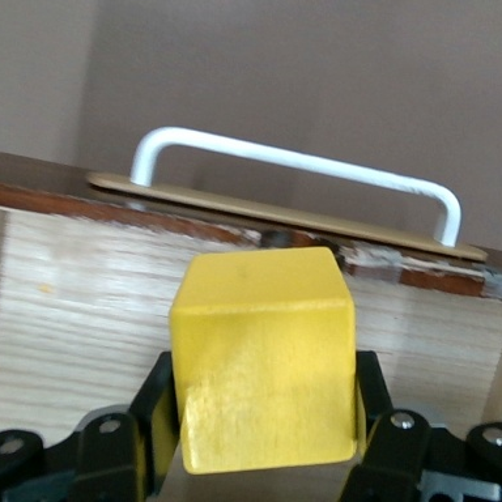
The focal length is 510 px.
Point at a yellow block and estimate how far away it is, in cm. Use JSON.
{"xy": [260, 362], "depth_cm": 13.1}
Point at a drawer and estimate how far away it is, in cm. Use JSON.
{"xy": [77, 293], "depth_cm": 27.6}
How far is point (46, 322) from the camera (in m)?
0.276
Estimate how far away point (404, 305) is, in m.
0.303
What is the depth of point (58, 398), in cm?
28.6
